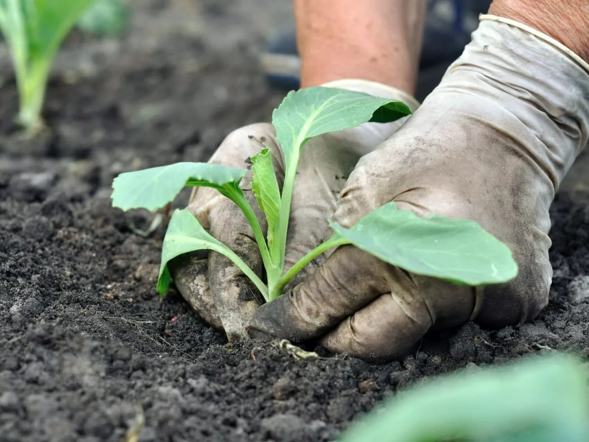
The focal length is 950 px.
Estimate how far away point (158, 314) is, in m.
0.445
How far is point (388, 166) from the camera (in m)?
0.406
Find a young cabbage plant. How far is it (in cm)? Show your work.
Location: (368, 234)
Opposite edges: (115, 178), (506, 246)
Size in the image = sqrt((506 - 115)^2 + (246 - 178)^2) = 397 px
Physical size ≈ 15.7 cm
Distance = focal length * physical size / size in the image = 950 * 15.7 / 397 = 37.6 cm
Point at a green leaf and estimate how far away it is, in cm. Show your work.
Location: (432, 245)
Opposite edges: (331, 222), (517, 268)
Size in the image = sqrt((517 - 331)^2 + (268 - 222)^2) = 192 px
Physical size ≈ 7.1 cm
Distance = focal length * physical size / size in the image = 950 * 7.1 / 192 = 35.1 cm
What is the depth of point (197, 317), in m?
0.447
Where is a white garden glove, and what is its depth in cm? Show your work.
Location: (306, 214)
Opposite edges: (191, 304), (381, 85)
Size in the image = sqrt((381 - 191)^2 + (304 - 85)^2) = 290 px
Physical size ≈ 13.6 cm
Distance = focal length * physical size / size in the image = 950 * 13.6 / 290 = 44.6 cm
